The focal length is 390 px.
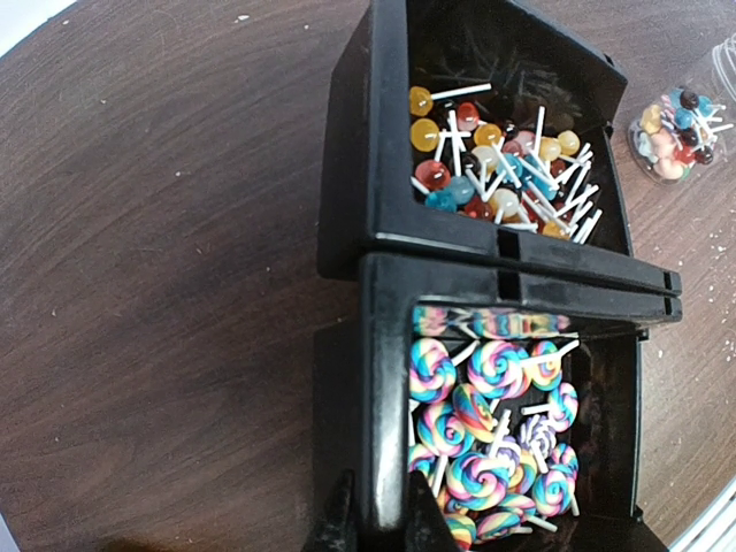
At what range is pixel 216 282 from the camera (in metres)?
0.210

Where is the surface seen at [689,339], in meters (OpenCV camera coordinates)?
(0.232, 0.039, 0.222)

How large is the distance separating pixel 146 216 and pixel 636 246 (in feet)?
1.080

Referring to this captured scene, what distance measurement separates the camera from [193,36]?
237mm

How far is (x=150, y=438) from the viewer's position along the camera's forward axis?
193 mm

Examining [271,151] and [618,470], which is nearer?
[618,470]

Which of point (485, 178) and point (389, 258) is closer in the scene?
point (389, 258)

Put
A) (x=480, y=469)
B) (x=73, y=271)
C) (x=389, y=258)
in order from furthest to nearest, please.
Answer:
(x=73, y=271), (x=480, y=469), (x=389, y=258)

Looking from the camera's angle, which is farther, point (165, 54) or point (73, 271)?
point (165, 54)

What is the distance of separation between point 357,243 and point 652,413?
0.256 metres

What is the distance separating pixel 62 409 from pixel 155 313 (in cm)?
10.3

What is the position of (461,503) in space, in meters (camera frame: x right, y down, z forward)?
(0.035, 0.089, 0.140)

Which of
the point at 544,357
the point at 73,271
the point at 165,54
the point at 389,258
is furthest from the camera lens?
the point at 165,54

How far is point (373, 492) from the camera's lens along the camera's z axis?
0.067 meters

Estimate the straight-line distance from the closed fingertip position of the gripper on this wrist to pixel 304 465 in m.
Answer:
0.121

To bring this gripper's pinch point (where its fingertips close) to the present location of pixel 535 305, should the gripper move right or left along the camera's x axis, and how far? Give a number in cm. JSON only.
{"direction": "right", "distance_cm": 3.7}

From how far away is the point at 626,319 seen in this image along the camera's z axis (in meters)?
0.108

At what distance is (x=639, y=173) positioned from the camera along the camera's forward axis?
0.787 feet

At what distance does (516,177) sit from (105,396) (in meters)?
0.270

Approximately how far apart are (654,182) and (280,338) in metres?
0.292

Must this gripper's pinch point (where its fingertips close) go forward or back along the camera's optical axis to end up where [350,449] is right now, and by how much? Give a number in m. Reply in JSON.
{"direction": "back", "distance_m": 0.018}

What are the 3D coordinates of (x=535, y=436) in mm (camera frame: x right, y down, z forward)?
(78, 74, 172)

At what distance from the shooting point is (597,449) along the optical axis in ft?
0.563

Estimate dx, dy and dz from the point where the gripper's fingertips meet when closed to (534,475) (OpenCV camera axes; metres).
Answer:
(0.070, 0.032, 0.059)

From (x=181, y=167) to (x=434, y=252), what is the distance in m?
0.209

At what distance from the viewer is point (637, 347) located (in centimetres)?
16.3

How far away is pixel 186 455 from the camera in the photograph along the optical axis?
0.193m
